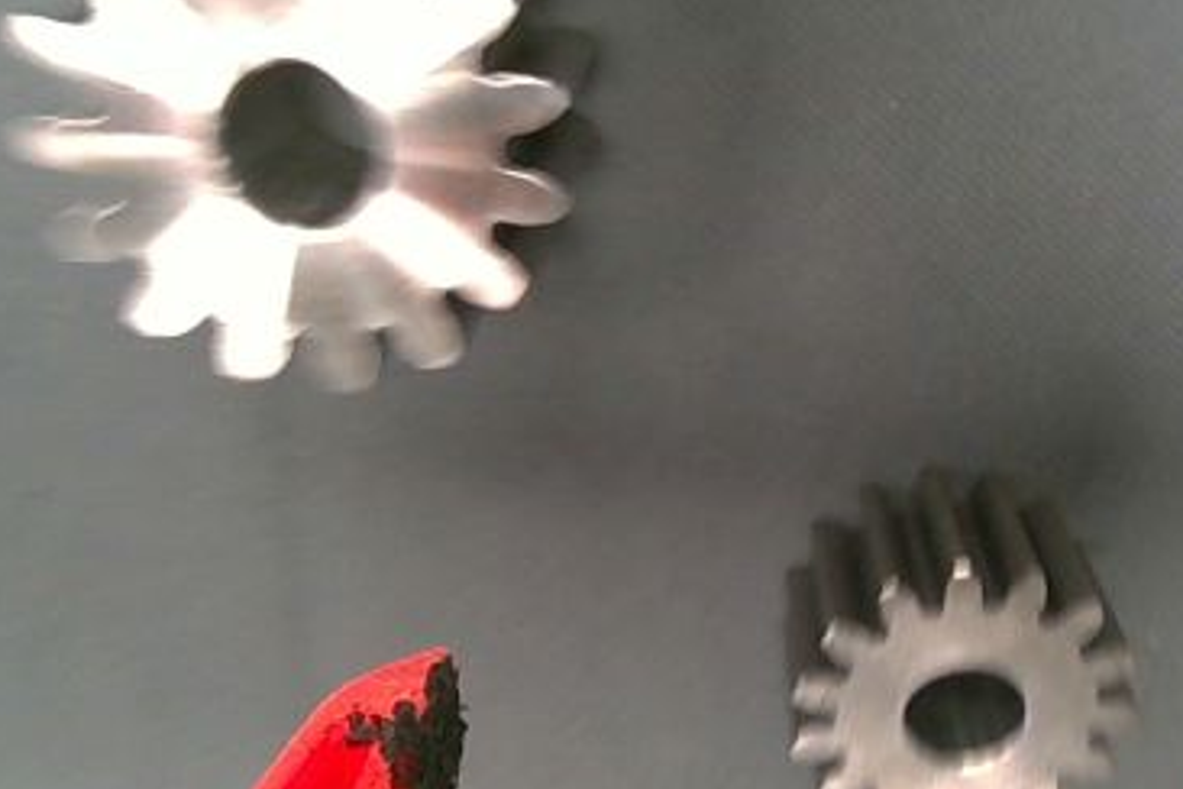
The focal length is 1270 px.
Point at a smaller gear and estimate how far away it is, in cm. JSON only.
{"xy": [964, 664], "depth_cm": 15.5}
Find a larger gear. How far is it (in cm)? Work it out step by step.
Pixel: (302, 114)
Endpoints: (84, 20), (500, 228)
Span in pixels = √((500 - 84)² + (228 - 20)²) = 465 px
Physical span ≈ 4.2 cm
Depth = focal length × physical span / span in pixels = 1270 × 4.2 / 465 = 11.5 cm
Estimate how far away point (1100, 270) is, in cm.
15.7
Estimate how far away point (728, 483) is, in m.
0.170
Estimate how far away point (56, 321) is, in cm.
15.8
